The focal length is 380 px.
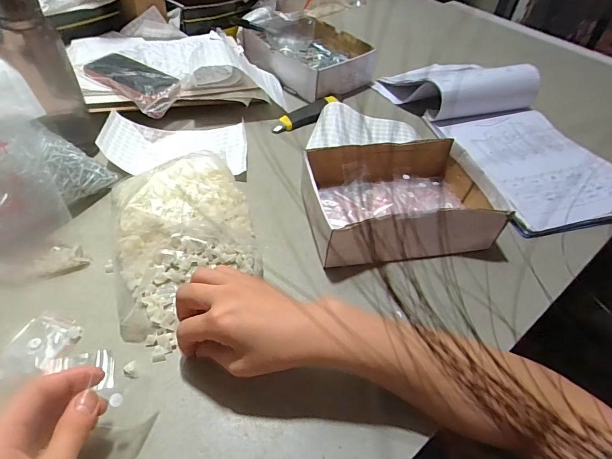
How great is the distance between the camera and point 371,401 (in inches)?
13.56

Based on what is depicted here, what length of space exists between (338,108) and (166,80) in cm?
28.5

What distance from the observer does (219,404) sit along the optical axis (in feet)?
1.14

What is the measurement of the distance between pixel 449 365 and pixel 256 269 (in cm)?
25.5

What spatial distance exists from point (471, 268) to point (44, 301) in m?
0.50

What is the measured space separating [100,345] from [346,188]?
1.166ft

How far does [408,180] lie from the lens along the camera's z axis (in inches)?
22.25

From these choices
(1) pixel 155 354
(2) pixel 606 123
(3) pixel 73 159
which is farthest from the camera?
(2) pixel 606 123

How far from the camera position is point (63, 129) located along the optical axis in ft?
1.72

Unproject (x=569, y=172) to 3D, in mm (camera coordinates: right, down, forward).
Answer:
(411, -89, 620)

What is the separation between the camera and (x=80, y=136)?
0.55 meters

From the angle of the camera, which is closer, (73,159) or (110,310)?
(110,310)

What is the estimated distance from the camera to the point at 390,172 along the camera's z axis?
57.1cm

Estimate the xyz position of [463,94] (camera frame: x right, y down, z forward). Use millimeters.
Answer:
(265, -227, 659)

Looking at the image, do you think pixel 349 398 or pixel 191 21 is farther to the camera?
pixel 191 21

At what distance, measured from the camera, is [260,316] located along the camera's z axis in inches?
12.73

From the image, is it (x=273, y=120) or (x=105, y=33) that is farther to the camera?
(x=105, y=33)

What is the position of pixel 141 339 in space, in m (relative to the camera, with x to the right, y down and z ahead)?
(-0.168, 0.112, 0.383)

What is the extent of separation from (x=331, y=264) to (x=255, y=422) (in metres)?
0.19

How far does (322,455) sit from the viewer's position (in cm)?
32.9

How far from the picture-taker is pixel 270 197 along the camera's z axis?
0.55 meters

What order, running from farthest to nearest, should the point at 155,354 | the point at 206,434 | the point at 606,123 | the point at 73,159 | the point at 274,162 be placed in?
1. the point at 606,123
2. the point at 274,162
3. the point at 73,159
4. the point at 155,354
5. the point at 206,434

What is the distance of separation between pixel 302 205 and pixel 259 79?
31.2cm
